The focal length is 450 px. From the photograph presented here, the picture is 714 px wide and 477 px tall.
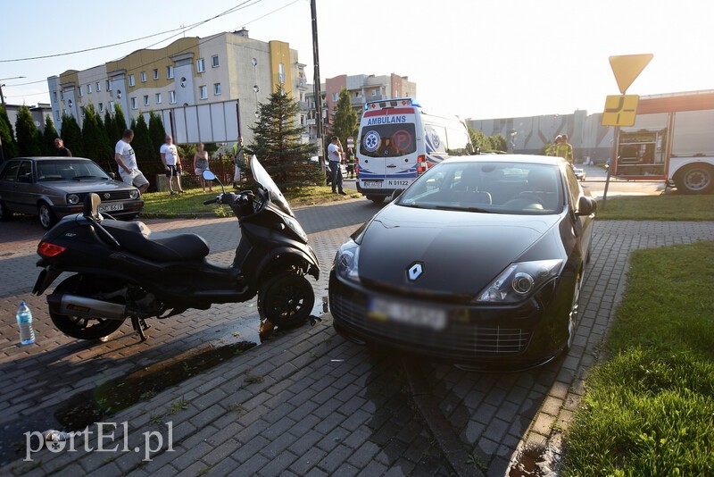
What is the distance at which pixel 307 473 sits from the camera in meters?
2.40

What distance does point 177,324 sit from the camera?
181 inches

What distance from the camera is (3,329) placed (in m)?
4.47

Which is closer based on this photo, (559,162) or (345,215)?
(559,162)

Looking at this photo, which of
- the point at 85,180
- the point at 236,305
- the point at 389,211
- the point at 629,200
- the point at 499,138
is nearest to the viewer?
the point at 389,211

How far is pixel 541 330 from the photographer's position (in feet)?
9.74

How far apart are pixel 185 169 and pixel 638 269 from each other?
1791cm

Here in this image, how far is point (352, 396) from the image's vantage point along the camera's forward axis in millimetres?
3154

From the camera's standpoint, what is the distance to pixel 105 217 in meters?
4.25

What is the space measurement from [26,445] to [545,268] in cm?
350

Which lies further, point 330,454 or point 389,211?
point 389,211

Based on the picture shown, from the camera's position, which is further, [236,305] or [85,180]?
[85,180]

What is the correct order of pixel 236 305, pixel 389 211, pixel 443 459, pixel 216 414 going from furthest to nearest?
pixel 236 305 > pixel 389 211 > pixel 216 414 > pixel 443 459

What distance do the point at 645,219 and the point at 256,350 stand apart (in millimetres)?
9588

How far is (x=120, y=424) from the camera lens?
286 centimetres

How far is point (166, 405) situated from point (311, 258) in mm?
1976

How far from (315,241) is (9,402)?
5614mm

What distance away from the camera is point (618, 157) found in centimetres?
1569

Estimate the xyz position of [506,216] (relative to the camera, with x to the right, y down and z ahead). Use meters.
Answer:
(1.31, -0.19, 3.92)

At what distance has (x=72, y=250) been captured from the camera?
352cm

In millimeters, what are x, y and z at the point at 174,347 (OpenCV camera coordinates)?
(-1658, 985, 4051)

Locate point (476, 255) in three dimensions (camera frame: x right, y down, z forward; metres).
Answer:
(0.85, 0.12, 3.18)

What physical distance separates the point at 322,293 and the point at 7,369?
3.08 m
